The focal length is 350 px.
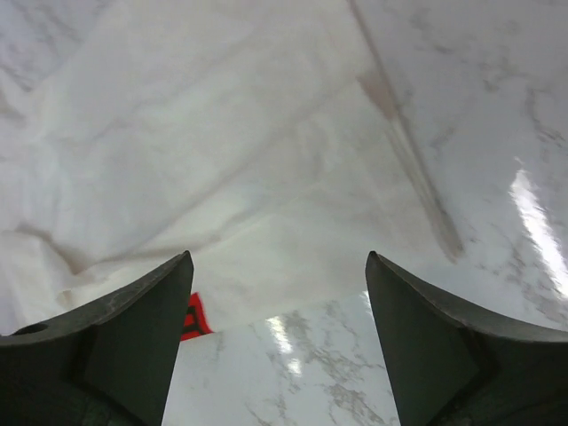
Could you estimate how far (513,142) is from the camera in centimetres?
19.3

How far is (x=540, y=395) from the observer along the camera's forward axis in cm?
5.4

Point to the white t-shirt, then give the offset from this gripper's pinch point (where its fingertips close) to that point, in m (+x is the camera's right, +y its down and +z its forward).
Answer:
[221, 160], offset (-0.050, -0.066, 0.146)

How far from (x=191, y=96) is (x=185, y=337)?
23.5 cm

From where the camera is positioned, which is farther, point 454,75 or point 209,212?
point 209,212

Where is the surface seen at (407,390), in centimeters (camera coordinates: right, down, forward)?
(3.7, 5.2, 10.2)

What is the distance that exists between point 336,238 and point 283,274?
0.189 feet

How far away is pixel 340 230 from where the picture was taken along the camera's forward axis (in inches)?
9.98

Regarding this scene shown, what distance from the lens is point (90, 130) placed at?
1.229ft

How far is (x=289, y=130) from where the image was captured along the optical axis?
259 mm

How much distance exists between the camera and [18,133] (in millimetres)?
449

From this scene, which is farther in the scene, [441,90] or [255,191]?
[255,191]

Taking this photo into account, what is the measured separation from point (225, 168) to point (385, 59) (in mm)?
148

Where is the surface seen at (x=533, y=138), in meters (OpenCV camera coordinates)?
(0.138, -0.041, 0.189)

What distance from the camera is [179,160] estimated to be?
318 mm

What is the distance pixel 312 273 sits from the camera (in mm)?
271

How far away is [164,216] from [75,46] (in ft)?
0.679

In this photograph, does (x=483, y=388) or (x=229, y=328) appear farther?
(x=229, y=328)
